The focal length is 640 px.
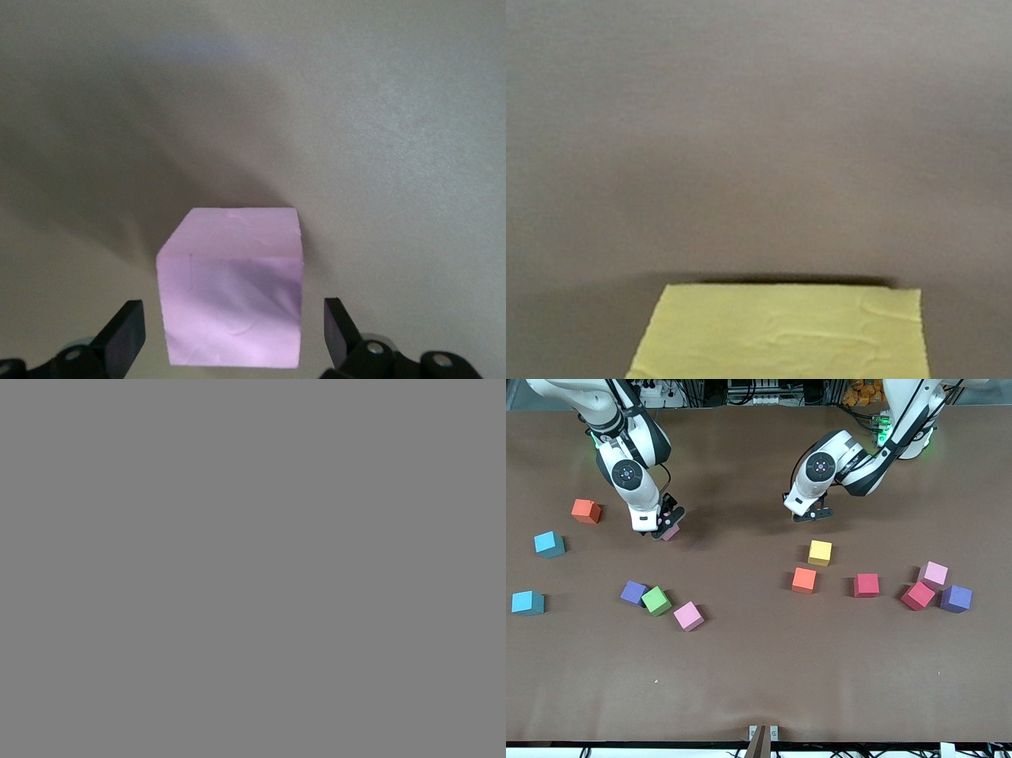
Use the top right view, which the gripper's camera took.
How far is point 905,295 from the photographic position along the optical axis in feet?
0.50

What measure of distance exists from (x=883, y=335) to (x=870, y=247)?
0.03m

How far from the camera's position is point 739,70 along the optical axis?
0.15 m

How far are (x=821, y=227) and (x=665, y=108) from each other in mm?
48

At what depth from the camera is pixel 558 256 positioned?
0.18m

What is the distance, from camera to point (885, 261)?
165mm

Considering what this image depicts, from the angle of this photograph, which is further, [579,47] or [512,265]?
[512,265]

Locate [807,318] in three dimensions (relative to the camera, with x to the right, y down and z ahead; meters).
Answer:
(0.011, 0.030, 0.145)

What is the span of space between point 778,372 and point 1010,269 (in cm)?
7.2

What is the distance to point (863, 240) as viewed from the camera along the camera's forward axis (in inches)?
6.44

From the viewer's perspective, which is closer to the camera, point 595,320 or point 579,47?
point 579,47

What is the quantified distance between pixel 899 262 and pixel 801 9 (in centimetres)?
6.7

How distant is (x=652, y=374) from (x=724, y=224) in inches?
1.92

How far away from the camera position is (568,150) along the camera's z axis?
16.5 cm

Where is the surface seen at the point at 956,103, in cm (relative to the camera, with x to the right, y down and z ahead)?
(4.6, -2.0, 14.9)

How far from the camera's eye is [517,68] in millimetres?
160

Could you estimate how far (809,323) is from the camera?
143 millimetres

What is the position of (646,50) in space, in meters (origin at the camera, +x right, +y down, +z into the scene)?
(-0.026, -0.031, 0.154)

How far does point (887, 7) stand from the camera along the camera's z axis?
144mm

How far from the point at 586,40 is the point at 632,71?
1.2cm
